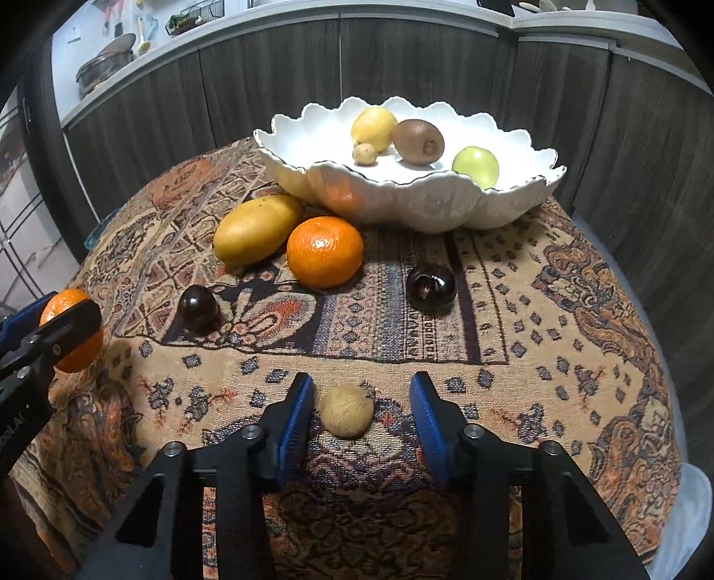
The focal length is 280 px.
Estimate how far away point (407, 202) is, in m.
0.143
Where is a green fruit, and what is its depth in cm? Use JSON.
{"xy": [475, 165], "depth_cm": 21.0}
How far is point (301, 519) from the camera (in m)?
0.085
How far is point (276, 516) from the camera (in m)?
0.086
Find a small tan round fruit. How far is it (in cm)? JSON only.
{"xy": [347, 411], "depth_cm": 10.0}
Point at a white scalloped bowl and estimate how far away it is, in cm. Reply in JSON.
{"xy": [424, 205], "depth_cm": 14.2}
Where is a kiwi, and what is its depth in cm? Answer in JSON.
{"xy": [418, 142], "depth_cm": 23.7}
